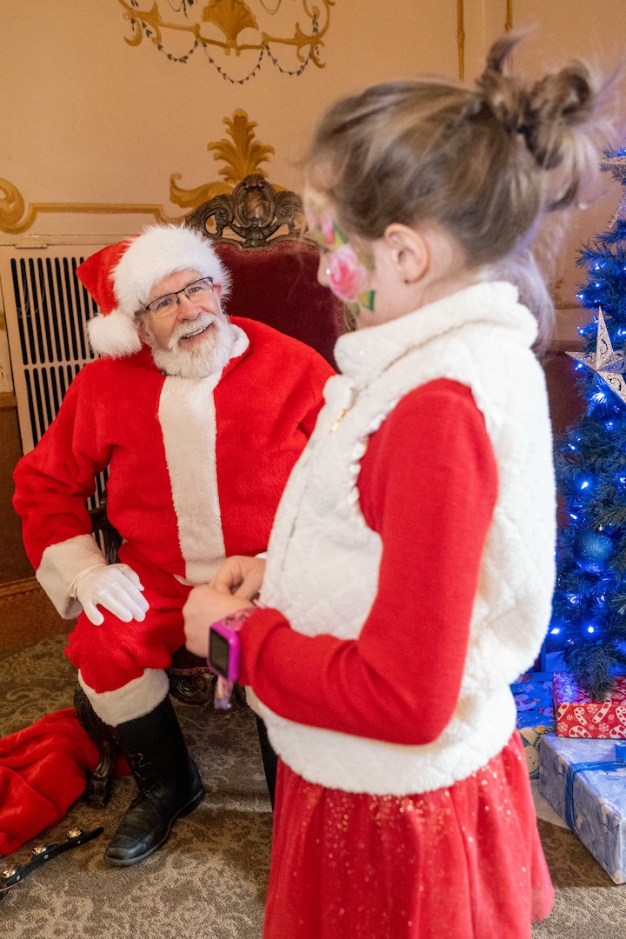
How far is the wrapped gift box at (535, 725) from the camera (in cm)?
212.1
